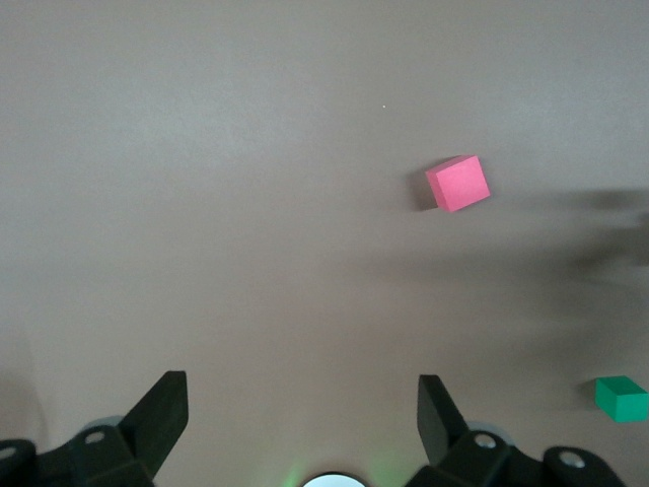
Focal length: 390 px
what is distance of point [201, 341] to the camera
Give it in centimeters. 65.7 centimeters
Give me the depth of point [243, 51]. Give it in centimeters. 55.4 centimeters
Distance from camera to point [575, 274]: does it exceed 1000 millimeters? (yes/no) No
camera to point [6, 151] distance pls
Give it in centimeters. 59.0 centimeters
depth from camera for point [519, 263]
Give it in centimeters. 61.9 centimeters
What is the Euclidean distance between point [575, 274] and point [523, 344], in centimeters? 14.0 centimeters
